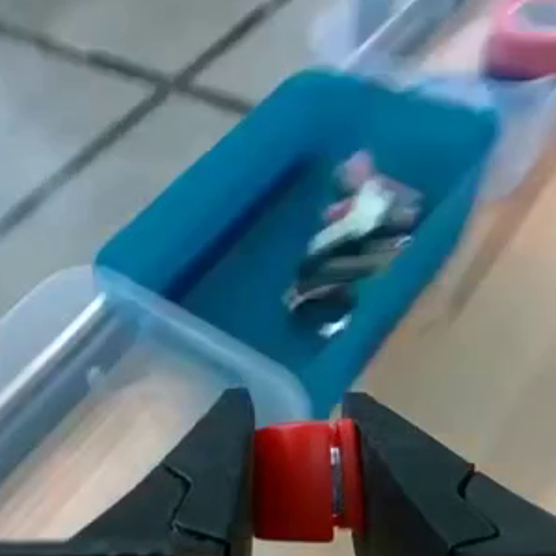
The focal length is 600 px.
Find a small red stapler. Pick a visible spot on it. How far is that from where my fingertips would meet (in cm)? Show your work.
Where the fingertips would meet: pixel (300, 432), depth ~ 11.0 cm
Small red stapler: pixel (294, 484), depth ~ 9.1 cm
Forward = object depth - fingertip depth = 9.1 - 11.0 = -1.9 cm
Right of the fingertips ~ -0.3 cm
Down from the fingertips ~ 0.5 cm
Straight-line distance = sqrt(forward**2 + right**2 + down**2) = sqrt((-1.9)**2 + (-0.3)**2 + 0.5**2) = 2.0 cm
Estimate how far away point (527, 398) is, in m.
0.277
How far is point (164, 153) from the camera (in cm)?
189.8
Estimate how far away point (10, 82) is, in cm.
237.5
